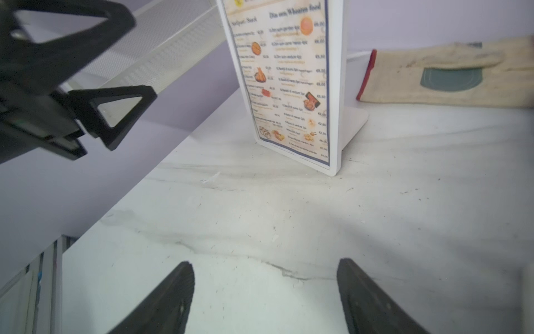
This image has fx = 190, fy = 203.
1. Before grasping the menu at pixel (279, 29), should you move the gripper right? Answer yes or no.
yes
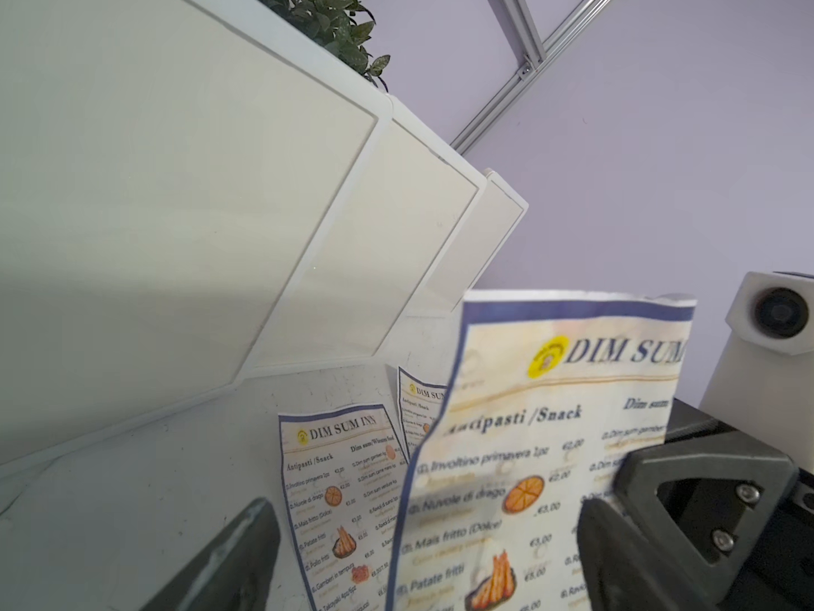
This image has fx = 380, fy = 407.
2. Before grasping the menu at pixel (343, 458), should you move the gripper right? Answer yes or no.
no
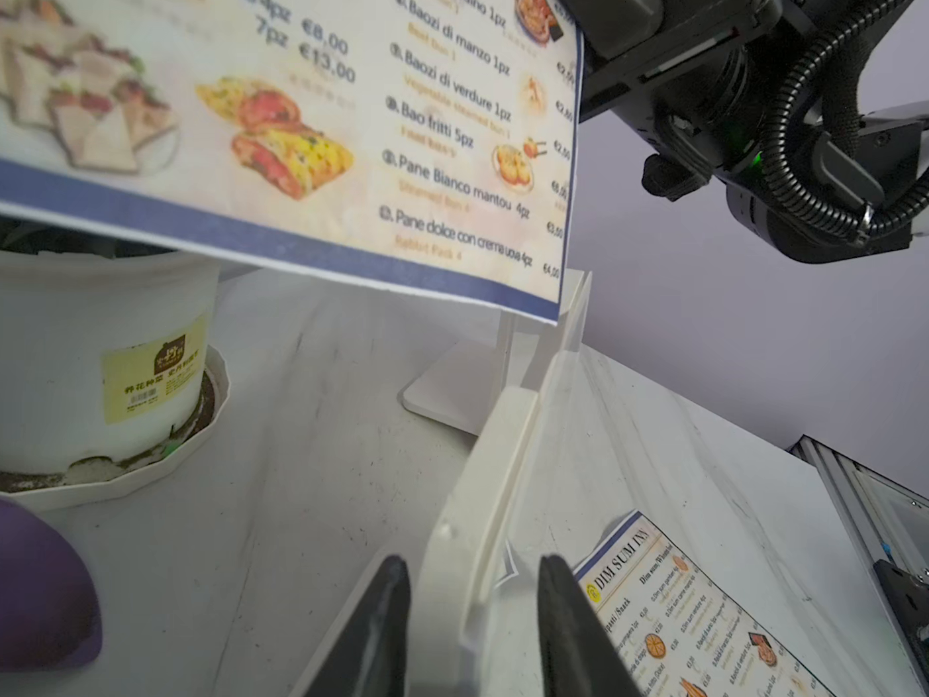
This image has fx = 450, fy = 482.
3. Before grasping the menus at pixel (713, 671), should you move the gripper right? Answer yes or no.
yes
